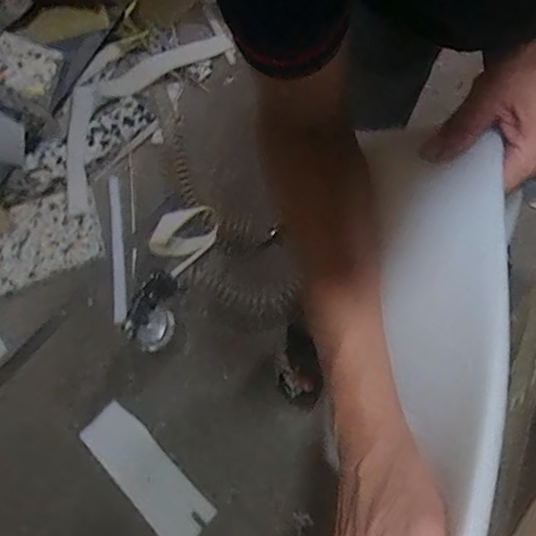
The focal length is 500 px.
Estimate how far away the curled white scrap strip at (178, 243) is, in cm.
121.9
